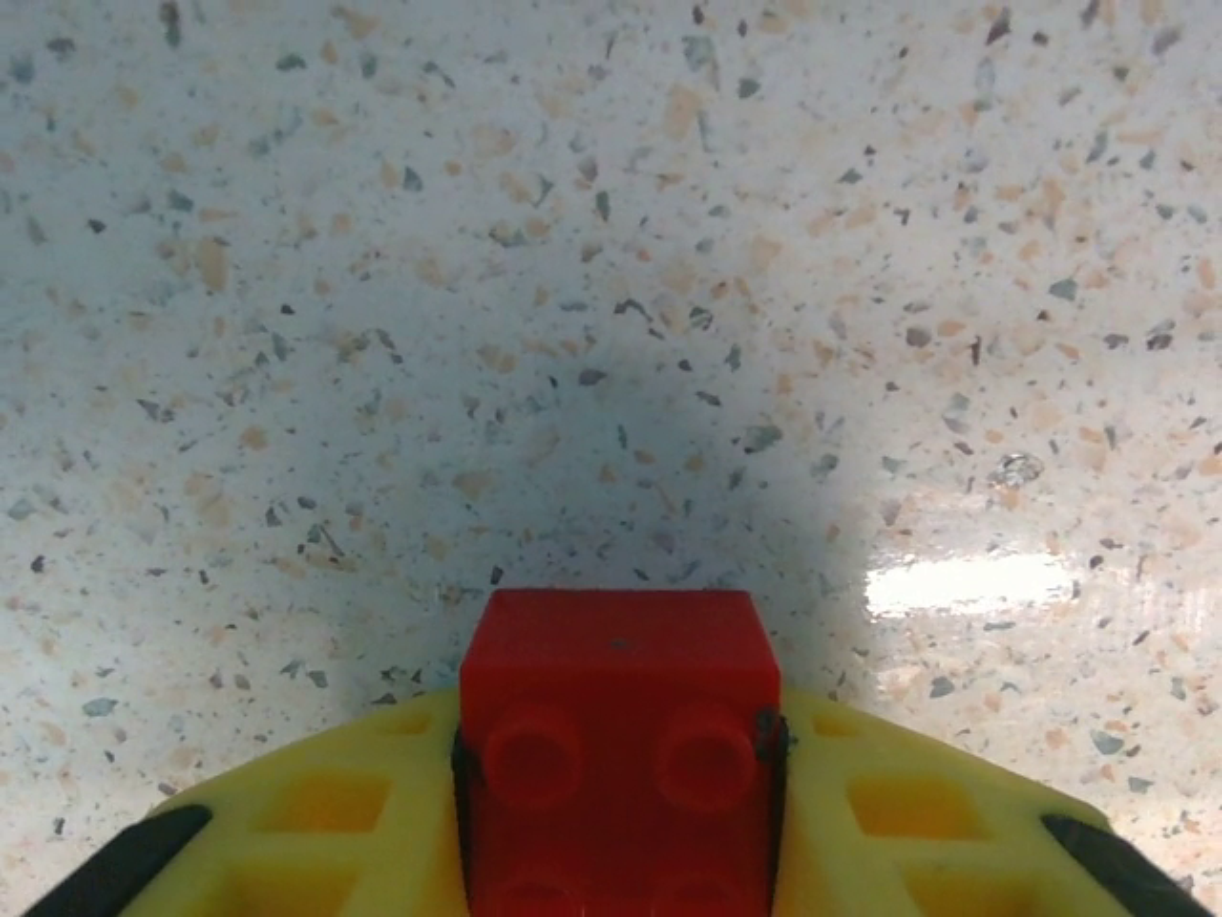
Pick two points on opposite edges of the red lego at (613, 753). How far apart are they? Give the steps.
Real size ≈ 3.2 cm
Endpoints: (461, 753), (781, 753)
Size in the image = 781 - 461 = 320 px
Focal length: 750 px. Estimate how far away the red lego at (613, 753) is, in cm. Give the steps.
Distance = focal length · real size / size in the image = 750 · 3.2 / 320 = 7.5 cm
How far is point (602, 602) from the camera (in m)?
0.086
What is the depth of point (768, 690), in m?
0.073
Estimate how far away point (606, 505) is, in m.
0.088
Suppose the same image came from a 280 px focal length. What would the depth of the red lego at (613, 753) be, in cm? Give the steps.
Distance = focal length · real size / size in the image = 280 · 3.2 / 320 = 2.8 cm
